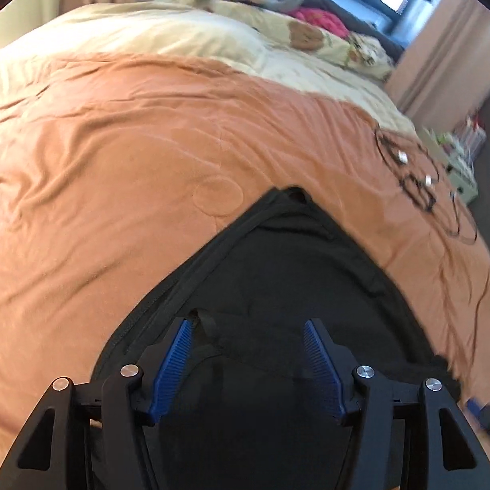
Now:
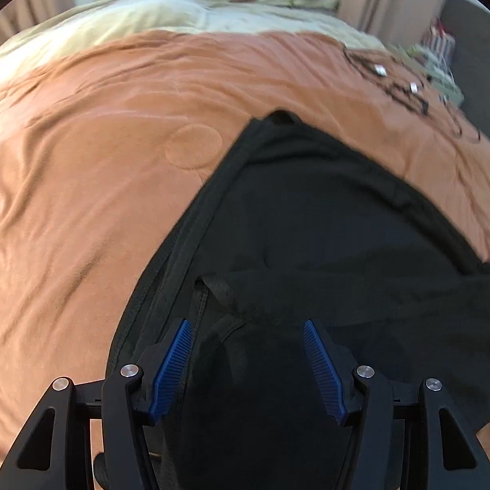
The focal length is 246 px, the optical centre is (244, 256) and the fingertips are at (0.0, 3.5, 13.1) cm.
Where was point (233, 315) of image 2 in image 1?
[213, 345]
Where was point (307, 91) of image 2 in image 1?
[327, 171]
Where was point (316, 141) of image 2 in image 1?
[319, 222]
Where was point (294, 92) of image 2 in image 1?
[316, 169]
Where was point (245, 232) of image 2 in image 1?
[239, 284]
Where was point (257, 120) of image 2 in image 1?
[277, 190]
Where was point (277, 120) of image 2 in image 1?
[293, 196]
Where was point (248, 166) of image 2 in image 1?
[257, 229]
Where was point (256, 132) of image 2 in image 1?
[273, 201]
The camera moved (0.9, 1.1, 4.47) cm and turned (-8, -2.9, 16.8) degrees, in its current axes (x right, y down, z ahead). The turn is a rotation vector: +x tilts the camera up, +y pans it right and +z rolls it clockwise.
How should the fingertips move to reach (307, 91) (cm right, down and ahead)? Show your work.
In image 1: (327, 171)
Lens distortion: too large to triangulate
Depth ~ 24.0 cm
Right of the camera ~ 7.5 cm
Down from the camera ~ -19.7 cm
From the fingertips = (right, down, depth) - fingertips = (7.5, -19.7, 24.0) - (0.0, 3.5, 13.1) = (7.5, -23.2, 10.9) cm
Would the fingertips close on that exact spot? no
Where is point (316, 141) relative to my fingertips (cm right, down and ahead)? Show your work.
In image 1: (319, 222)
Lens distortion: too large to triangulate
Depth ~ 21.6 cm
Right of the camera ~ 7.1 cm
Down from the camera ~ -11.3 cm
From the fingertips = (right, down, depth) - fingertips = (7.1, -11.3, 21.6) - (0.0, 3.5, 13.1) = (7.1, -14.8, 8.5) cm
Would the fingertips close on that exact spot? no
